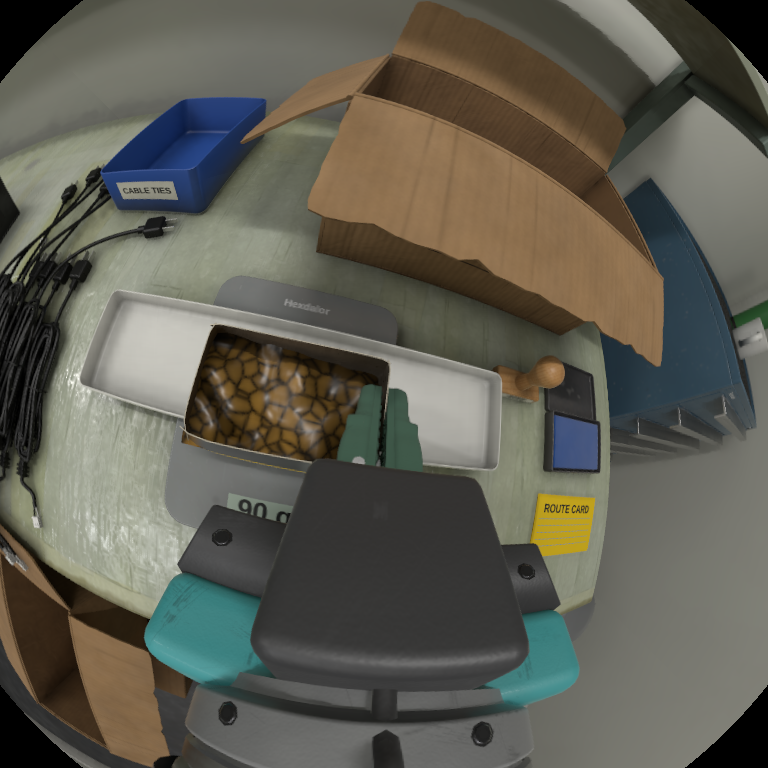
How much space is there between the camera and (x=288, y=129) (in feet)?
1.08

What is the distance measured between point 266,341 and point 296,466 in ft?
0.24

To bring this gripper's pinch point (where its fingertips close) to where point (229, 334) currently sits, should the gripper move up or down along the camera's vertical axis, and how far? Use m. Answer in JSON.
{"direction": "up", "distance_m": 0.038}

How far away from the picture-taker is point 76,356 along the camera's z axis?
179 millimetres

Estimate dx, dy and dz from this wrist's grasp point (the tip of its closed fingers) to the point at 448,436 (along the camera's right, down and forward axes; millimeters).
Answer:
(57, 37, 83)

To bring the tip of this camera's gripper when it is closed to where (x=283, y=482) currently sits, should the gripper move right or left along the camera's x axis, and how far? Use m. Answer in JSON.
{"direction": "left", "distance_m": 0.075}

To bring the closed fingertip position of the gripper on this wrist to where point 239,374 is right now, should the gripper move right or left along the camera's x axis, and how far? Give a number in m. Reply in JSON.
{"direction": "left", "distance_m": 0.081}

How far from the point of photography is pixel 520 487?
0.932 feet

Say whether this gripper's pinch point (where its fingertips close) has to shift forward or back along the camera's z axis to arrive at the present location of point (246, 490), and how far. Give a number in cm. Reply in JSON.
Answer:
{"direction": "forward", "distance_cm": 2.6}

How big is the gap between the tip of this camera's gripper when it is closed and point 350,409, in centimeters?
2.3

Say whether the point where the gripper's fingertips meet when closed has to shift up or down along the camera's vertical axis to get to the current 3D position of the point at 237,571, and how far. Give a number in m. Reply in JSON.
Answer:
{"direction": "down", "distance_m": 0.027}

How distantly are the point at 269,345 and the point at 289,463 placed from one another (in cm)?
7.3

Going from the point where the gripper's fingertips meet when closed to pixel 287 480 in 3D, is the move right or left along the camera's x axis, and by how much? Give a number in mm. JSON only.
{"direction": "left", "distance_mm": 72}

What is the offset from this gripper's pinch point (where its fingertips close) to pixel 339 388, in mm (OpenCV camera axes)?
(-27, -6, 14)

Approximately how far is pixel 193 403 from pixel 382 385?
4.51 inches

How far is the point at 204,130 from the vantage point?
0.28 metres

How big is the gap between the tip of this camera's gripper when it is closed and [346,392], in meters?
0.03

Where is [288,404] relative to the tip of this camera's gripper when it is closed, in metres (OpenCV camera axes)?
(-0.054, 0.003, -0.005)

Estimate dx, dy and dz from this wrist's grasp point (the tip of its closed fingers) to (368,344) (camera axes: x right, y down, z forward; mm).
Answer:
(-12, -41, 69)

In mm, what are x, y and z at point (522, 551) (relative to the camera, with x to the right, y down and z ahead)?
(33, 40, 58)
